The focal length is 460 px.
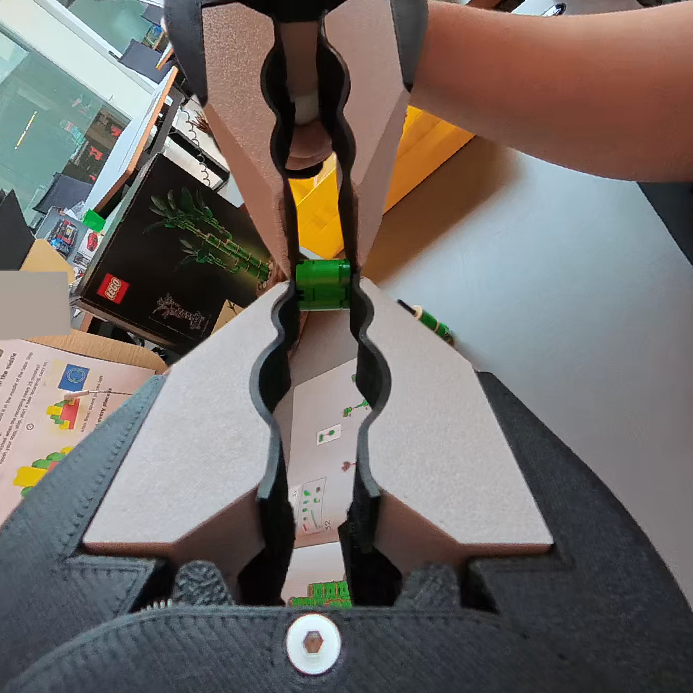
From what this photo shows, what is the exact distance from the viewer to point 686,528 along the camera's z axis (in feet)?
0.90

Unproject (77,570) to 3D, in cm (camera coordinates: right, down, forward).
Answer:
(-3.6, 3.0, 6.1)

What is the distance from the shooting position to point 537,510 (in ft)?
0.23

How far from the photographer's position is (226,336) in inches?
4.17

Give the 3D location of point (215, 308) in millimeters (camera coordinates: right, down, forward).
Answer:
(-161, -48, 543)

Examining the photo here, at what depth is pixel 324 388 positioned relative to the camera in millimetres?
544

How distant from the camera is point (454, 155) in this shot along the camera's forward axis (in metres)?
0.57

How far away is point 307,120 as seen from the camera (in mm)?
210

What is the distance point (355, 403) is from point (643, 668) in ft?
1.46

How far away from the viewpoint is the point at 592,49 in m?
0.26

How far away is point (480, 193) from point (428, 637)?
514 millimetres

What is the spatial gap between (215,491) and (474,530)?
39 mm

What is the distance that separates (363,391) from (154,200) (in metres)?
0.48

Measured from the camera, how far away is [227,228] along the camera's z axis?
0.56m

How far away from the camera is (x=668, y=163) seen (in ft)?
0.96

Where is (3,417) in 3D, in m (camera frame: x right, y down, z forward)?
(-0.347, 0.070, 0.449)
